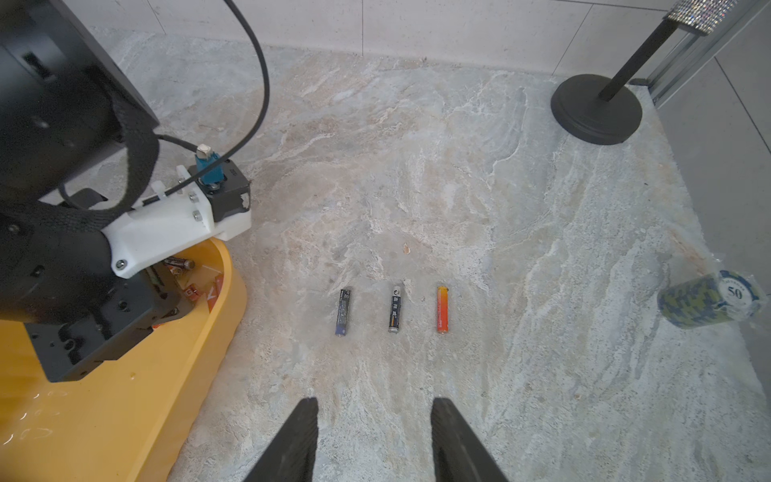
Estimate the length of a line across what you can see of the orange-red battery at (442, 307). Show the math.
Real size: about 4.3 cm
Opposite edges: (442, 286), (442, 332)
Size in the image = 332 - 286 = 46 px
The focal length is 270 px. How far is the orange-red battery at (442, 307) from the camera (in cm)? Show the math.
Depth = focal length * real size / size in the image = 270 * 4.3 / 46 = 25.2 cm
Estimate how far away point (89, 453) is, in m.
0.223
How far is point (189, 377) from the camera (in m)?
0.194
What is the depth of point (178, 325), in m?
0.262
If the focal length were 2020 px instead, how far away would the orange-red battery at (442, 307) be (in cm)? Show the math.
Depth = focal length * real size / size in the image = 2020 * 4.3 / 46 = 188.8 cm
